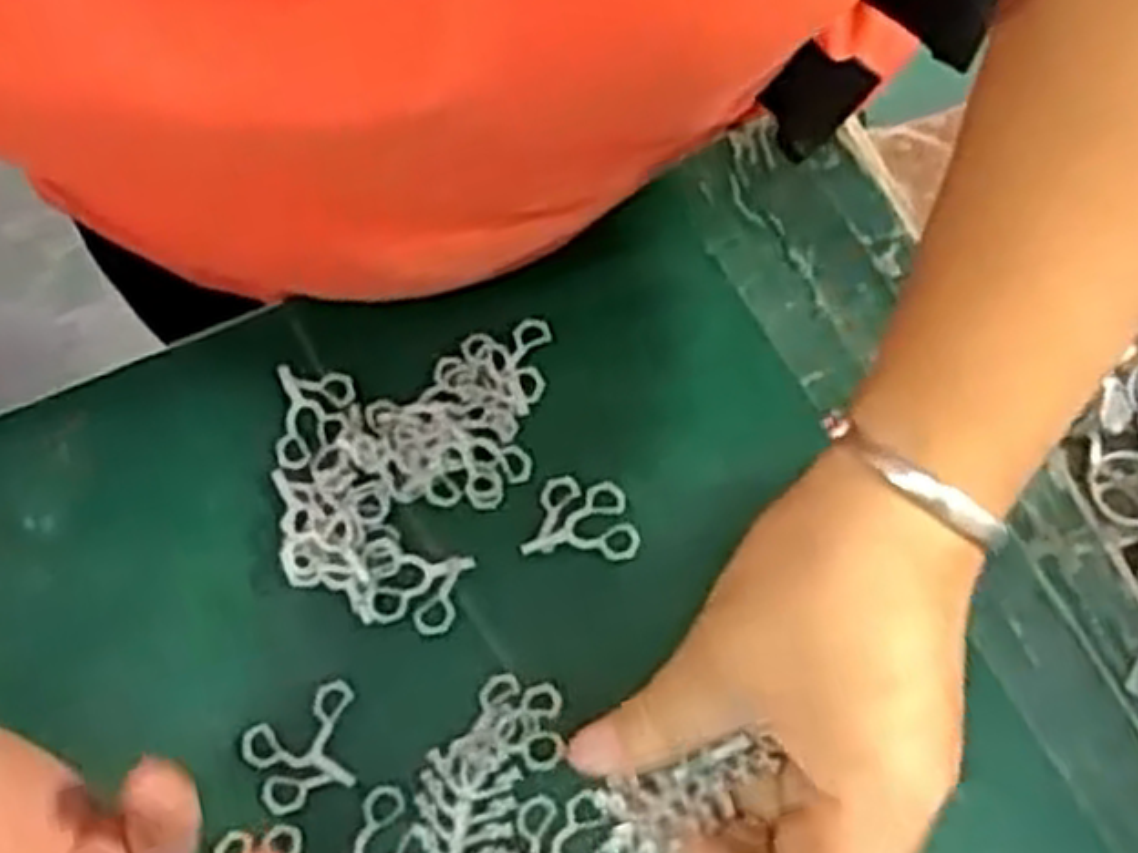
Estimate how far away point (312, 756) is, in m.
0.40
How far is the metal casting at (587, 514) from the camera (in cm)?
43.3
